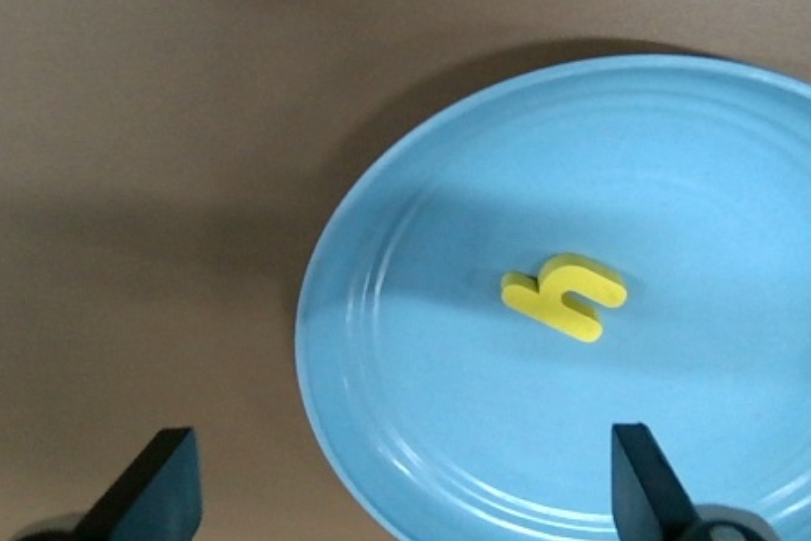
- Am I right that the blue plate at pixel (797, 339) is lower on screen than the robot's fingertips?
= no
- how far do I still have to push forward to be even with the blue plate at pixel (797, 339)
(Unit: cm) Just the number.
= 5
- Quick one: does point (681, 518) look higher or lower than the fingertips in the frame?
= lower
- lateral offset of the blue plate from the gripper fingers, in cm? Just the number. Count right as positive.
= 12
